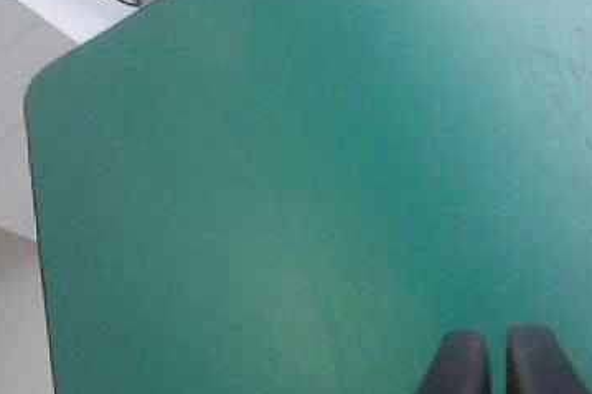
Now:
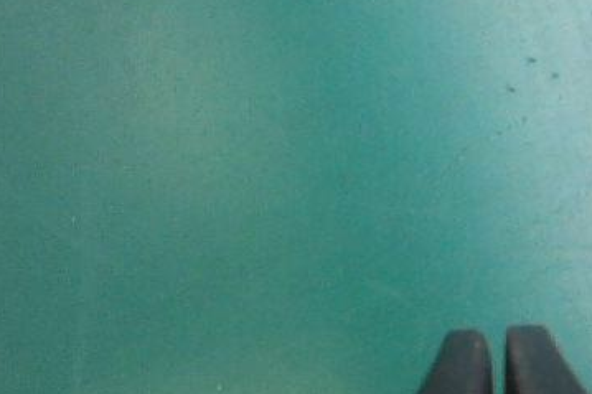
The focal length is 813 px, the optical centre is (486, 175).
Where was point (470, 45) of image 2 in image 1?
[579, 305]
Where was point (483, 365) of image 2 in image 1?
on the gripper
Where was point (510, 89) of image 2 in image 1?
out of view
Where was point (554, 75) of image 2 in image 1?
out of view
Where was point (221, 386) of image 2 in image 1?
out of view
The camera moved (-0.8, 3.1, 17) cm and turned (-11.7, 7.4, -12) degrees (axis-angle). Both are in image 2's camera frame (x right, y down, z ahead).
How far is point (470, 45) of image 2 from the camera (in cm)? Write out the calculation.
Same point in image 1: (579, 305)
Lens distortion: small
With the camera's turn undone = (579, 305) rotated by (11.7, -7.4, 12) degrees = (462, 144)
Disparity in y = 144 - 45 = 99 px
Pixels from centre = 144 - 175 = -31 px
Depth = (focal length * move down - pixels from centre * move ahead) / disparity = (813 * 3.1 - (-31) * 17) / 99 = (2520.3 - (-527)) / 99 = 3047.3 / 99 = 30.8 cm
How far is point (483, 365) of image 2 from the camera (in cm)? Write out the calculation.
Same point in image 1: it moves with the camera, so can't triangulate
Depth ~ 10.5 cm
